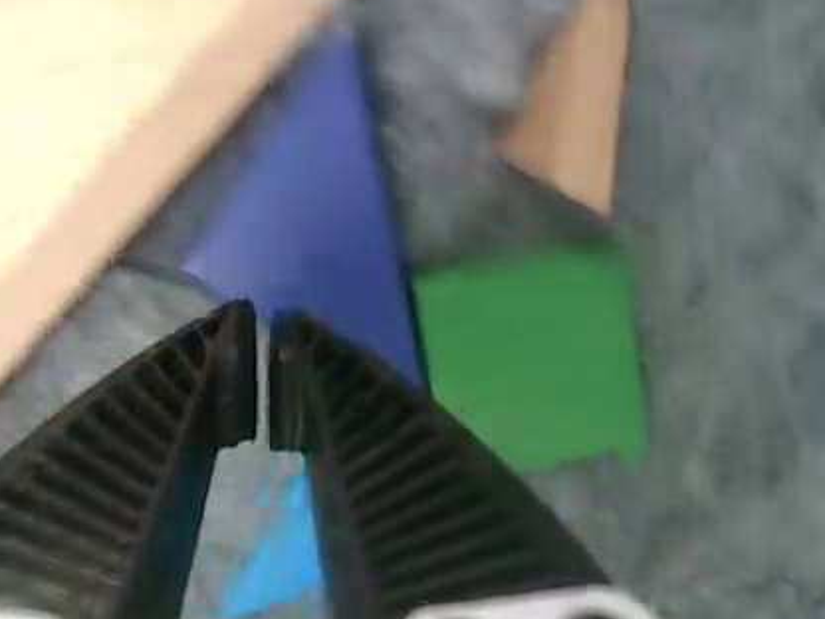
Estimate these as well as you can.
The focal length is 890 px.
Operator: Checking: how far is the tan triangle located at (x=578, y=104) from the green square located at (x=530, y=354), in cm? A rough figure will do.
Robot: 4 cm
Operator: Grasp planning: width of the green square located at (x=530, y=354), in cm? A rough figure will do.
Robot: 4 cm
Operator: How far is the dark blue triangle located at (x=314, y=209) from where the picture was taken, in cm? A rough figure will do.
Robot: 15 cm
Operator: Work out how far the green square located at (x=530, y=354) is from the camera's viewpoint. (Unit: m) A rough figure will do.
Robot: 0.15 m
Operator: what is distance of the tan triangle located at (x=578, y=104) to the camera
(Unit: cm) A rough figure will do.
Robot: 14 cm
